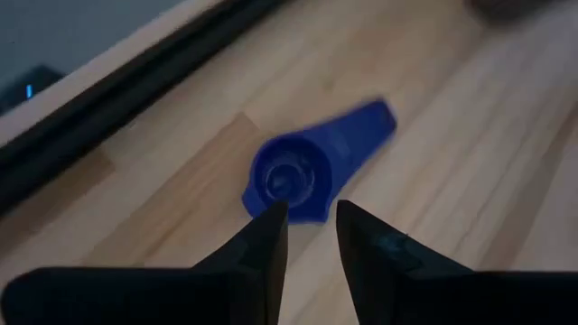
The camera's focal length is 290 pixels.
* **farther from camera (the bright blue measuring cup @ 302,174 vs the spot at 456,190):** The spot at 456,190.
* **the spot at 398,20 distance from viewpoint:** 24 centimeters.
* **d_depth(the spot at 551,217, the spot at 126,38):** 10 centimeters.
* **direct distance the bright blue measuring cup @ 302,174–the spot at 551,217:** 25 centimeters.
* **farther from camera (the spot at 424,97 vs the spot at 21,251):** The spot at 424,97.
